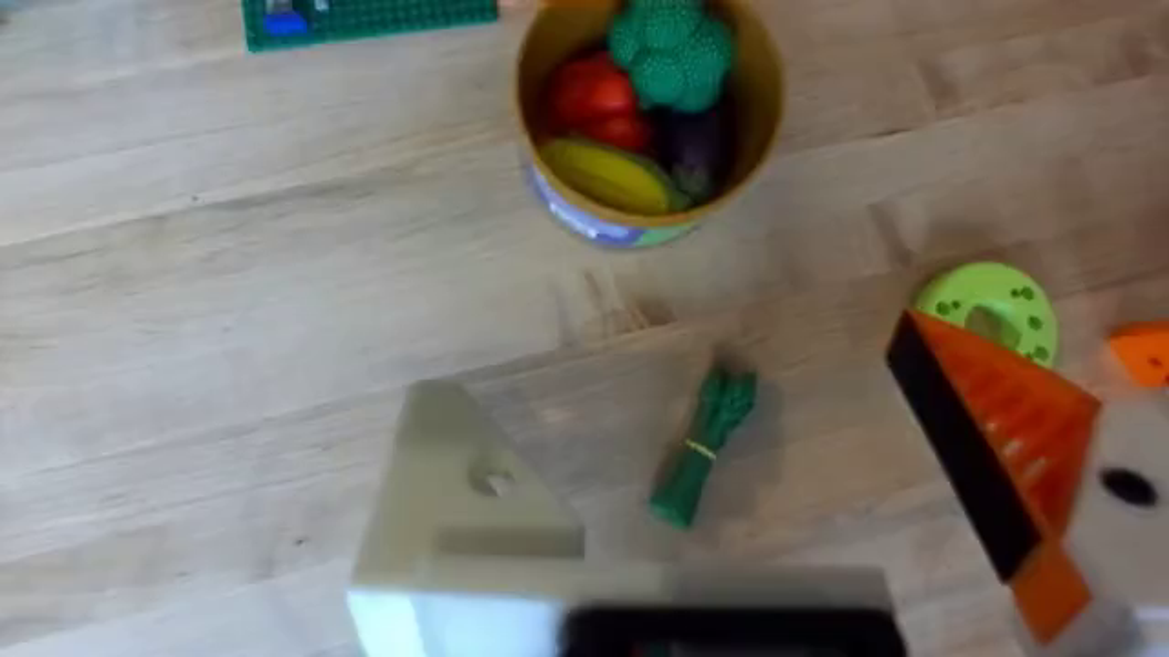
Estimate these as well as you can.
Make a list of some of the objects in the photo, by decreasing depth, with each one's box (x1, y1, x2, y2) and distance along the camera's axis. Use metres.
1. orange plastic block: [1109, 321, 1169, 387]; 0.436 m
2. lime green plastic ring: [915, 263, 1059, 367]; 0.431 m
3. green toy asparagus: [650, 367, 756, 529]; 0.418 m
4. purple toy eggplant: [658, 100, 734, 203]; 0.397 m
5. red toy tomato: [550, 53, 650, 151]; 0.396 m
6. yellow bucket: [517, 0, 784, 246]; 0.391 m
7. green toy broccoli: [608, 0, 736, 113]; 0.358 m

